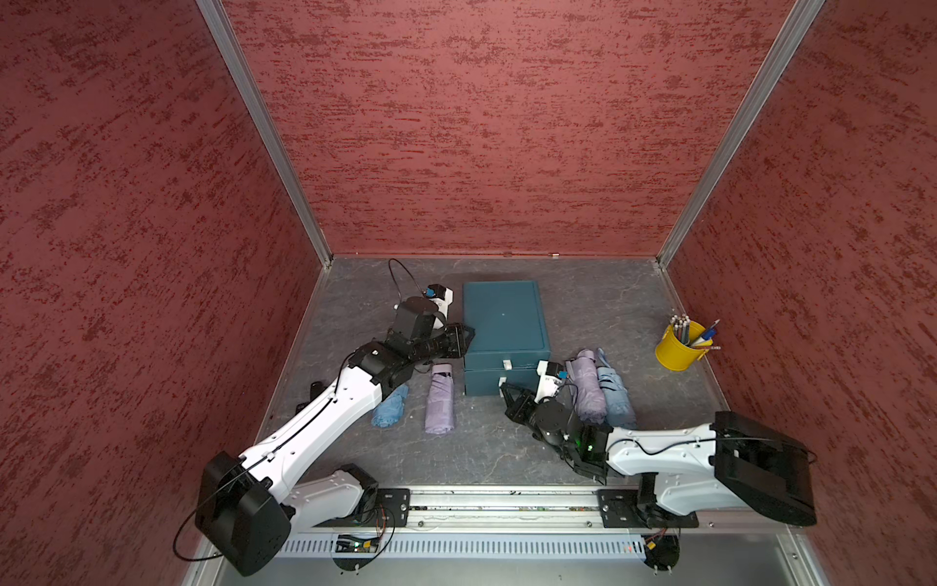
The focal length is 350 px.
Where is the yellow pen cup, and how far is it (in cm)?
(675, 354), 92.1 cm
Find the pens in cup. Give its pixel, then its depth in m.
(682, 324), 0.855 m
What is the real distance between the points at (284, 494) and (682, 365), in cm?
95.8
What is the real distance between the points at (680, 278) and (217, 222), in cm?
131.8
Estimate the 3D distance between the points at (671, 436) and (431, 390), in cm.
55.8
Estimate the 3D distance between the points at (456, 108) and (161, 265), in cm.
69.1
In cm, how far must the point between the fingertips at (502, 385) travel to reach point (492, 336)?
12.4
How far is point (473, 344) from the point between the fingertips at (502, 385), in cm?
13.1
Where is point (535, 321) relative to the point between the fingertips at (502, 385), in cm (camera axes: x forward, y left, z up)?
-0.4, -7.4, 14.7
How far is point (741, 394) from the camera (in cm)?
91.1
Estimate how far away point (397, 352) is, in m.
0.592
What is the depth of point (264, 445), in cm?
43.2
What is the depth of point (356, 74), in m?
0.815
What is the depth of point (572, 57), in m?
0.786
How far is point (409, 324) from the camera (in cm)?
57.6
